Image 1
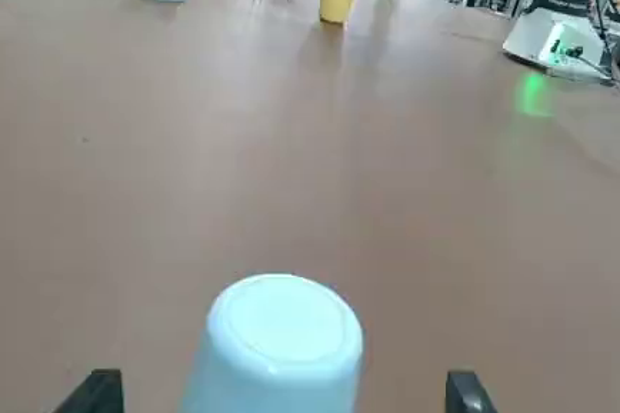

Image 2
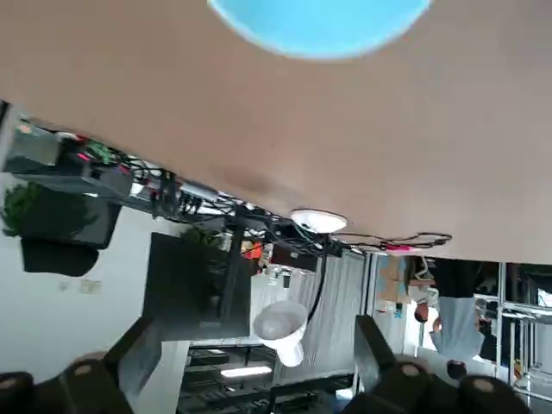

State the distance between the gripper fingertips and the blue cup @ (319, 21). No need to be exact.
19 centimeters
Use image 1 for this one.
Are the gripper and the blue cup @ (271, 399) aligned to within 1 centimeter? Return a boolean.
false
